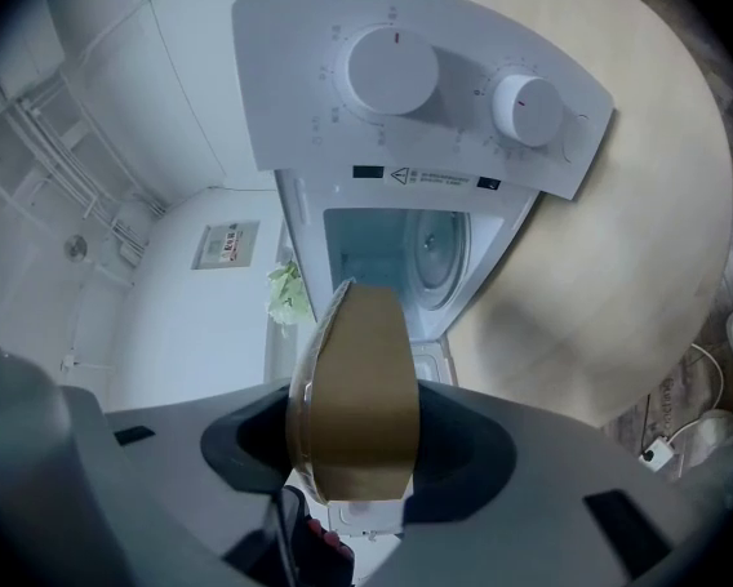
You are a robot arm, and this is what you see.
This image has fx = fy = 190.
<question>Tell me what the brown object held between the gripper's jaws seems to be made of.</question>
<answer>It seems to be made of brown paper or cardboard.</answer>
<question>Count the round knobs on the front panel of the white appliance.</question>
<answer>Two knobs</answer>
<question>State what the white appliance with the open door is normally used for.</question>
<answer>It is a microwave, normally used for heating food.</answer>
<question>Estimate the true distance between the food container at (355, 376) and the microwave at (325, 119).</question>
<answer>The distance separating the food container at (355, 376) and the microwave at (325, 119) is roughly 11.9 cm.</answer>
<question>Find the depth of the microwave at (325, 119).</question>
<answer>The distance between the lens and the microwave at (325, 119) is 7.2 cm.</answer>
